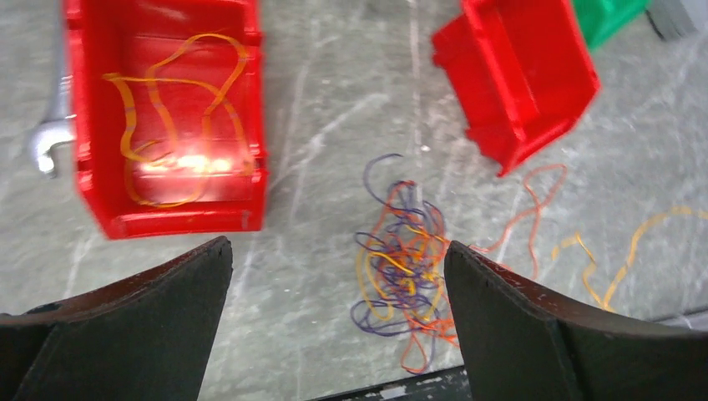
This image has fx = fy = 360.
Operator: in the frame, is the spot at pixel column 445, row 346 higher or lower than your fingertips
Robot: lower
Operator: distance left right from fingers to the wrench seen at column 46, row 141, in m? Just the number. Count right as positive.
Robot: -0.241
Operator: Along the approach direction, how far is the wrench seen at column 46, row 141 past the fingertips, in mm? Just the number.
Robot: 135
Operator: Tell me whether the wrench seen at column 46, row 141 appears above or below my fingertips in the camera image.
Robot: above
